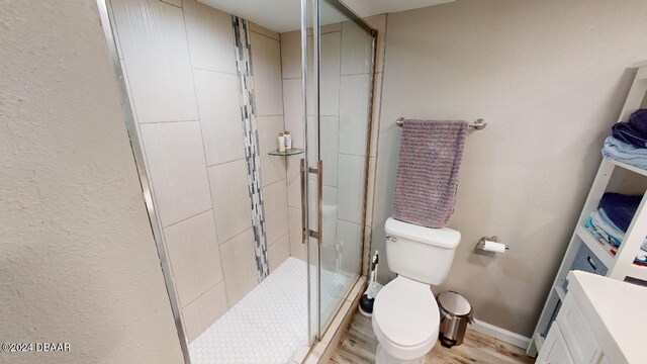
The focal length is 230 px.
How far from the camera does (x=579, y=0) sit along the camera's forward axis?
3.40 ft

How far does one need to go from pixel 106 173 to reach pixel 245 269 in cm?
163

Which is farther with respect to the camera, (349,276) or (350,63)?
(349,276)

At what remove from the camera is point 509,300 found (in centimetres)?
147

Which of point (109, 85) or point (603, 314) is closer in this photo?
point (109, 85)

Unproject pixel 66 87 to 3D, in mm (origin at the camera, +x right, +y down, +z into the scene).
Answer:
(-373, -137, 337)

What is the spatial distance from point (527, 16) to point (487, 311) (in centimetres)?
172

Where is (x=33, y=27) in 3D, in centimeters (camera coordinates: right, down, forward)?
(-37, -20, 30)

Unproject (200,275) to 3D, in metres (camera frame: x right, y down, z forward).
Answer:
(-0.79, 0.60, 1.50)

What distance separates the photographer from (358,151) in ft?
5.41

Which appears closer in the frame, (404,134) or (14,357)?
(14,357)

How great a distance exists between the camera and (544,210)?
1279mm

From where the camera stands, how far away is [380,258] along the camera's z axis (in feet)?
6.09

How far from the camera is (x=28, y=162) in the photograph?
0.31m

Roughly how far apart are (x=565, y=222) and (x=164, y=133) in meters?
2.18

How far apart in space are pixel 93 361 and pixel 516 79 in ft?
5.94

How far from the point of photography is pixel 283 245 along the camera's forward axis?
2229 mm

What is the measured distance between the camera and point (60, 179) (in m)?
0.34

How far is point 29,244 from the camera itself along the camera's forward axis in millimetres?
313

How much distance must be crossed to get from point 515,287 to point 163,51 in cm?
238

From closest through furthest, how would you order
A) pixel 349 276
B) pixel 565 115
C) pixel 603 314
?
pixel 603 314 → pixel 565 115 → pixel 349 276

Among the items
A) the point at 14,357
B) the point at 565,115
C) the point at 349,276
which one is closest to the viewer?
the point at 14,357

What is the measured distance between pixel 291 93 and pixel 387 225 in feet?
4.15
